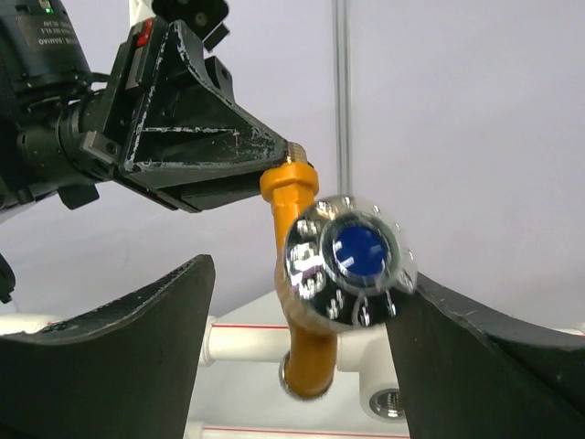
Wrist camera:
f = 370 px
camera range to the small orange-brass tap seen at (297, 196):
16.6 centimeters
